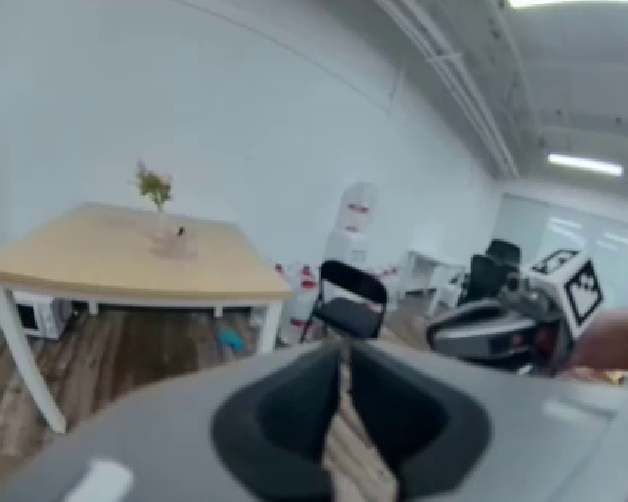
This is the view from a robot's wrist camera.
> Tell me how far into the scene the spot at <383, 143> sits, measured from the camera.
2.05 meters.
> What's the length of the vector from the spot at <494, 123> to the spot at <287, 52>?
2.88 meters.
> Depth to the spot at <144, 263>, please.
0.66 meters.
> Distance of the spot at <383, 143> relative to the spot at <219, 290>?
2.09 meters.
> What's the depth of the spot at <522, 216> in this frame?
3.52 meters.
> Distance of the spot at <494, 123> from the lens?
2.20 meters.
